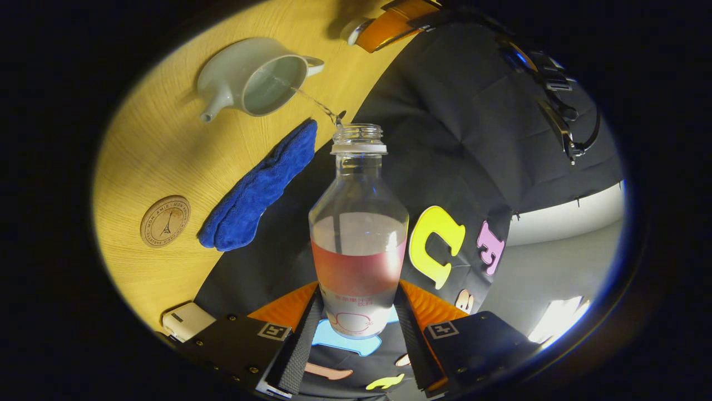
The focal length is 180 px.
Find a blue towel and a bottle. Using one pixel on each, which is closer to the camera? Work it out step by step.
Blue towel: pixel (228, 230), depth: about 28.7 cm
Bottle: pixel (357, 215), depth: about 9.0 cm
Compare the depths: 9.0 < 28.7
Answer: bottle
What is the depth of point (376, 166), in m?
0.10
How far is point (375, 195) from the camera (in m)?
0.10
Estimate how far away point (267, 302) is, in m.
0.39
